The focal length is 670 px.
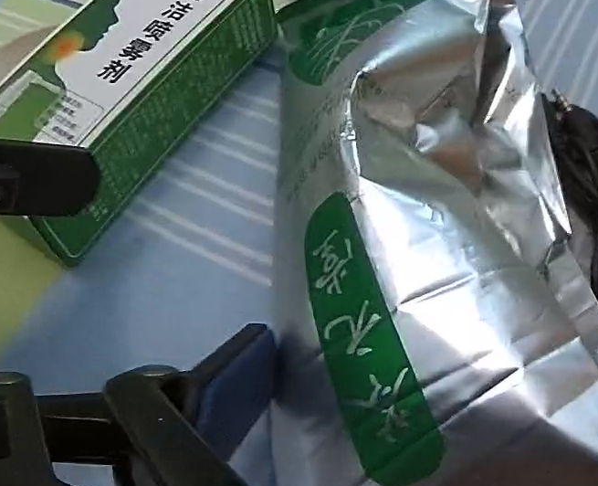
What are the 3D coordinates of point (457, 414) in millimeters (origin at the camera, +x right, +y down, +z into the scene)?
(28, 32, 123)

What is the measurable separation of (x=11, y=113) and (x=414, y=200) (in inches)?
5.25

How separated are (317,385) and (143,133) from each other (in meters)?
0.10

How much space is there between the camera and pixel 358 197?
14.2 cm

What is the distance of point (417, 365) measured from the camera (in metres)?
0.13

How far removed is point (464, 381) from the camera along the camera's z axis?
124 mm

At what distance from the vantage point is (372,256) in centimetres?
13.6

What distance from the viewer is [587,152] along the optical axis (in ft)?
0.59

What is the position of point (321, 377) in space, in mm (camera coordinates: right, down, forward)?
(4, 28, 140)

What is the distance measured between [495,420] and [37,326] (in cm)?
13.4

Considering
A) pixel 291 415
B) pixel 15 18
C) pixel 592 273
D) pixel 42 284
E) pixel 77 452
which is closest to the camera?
pixel 77 452

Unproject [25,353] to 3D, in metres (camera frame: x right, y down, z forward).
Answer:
(-0.080, 0.033, 0.187)

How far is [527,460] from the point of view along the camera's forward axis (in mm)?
116

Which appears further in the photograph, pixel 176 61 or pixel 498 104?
pixel 176 61

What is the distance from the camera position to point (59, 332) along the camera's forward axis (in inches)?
7.46

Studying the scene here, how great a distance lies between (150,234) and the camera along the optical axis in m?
0.20

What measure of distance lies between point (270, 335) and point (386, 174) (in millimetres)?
42

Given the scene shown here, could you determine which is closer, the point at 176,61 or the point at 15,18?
the point at 176,61

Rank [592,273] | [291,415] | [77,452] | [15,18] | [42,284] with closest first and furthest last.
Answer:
[77,452] → [291,415] → [592,273] → [42,284] → [15,18]

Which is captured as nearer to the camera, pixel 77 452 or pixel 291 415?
pixel 77 452

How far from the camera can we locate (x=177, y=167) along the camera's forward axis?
218 millimetres

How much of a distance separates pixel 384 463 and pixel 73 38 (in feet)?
0.55

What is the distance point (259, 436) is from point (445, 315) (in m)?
0.06
